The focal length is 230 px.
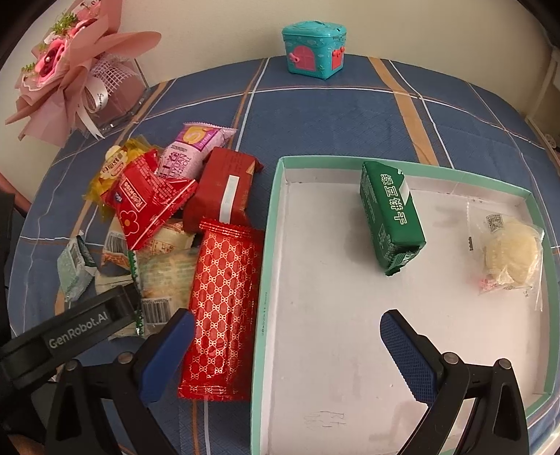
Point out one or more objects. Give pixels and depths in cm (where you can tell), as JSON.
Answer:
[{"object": "teal toy house", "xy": [315, 49]}, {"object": "clear-wrapped pastry", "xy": [508, 254]}, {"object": "long red patterned packet", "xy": [224, 308], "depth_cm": 13.1}, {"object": "mint-rimmed white tray", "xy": [275, 221], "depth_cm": 15.2}, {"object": "pink bouquet", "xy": [70, 71]}, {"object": "green packet", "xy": [392, 217], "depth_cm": 12.0}]

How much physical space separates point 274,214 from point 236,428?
0.159 meters

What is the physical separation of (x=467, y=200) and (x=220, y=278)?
234mm

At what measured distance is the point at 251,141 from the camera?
0.736 ft

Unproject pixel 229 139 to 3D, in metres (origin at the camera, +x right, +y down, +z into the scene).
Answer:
(-0.055, -0.097, 0.230)

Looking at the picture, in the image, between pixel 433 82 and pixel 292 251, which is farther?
pixel 433 82

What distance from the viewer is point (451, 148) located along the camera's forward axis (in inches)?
7.73

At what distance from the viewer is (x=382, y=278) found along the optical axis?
0.146 m

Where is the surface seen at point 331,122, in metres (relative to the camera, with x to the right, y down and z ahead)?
(0.056, -0.117, 0.225)

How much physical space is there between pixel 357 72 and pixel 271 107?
17.6 centimetres

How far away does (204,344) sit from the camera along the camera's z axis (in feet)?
0.385

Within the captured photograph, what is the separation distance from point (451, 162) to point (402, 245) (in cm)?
16.5

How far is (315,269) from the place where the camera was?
0.156 metres

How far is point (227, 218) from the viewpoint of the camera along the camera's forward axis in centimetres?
16.2

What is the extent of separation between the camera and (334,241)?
0.537 feet

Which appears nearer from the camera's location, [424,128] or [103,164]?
[424,128]

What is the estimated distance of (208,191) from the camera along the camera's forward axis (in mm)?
161

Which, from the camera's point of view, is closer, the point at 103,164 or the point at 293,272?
the point at 293,272
